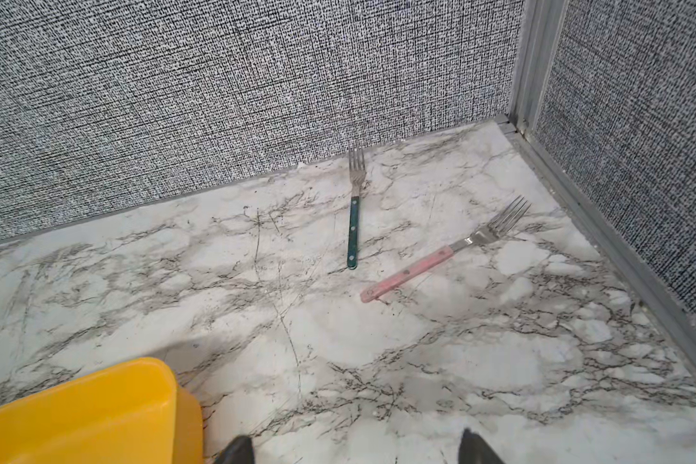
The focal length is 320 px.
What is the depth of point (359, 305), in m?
0.358
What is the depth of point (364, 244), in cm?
41.1
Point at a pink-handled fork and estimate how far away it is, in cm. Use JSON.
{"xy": [492, 231], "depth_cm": 38.5}
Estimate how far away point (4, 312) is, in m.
0.464
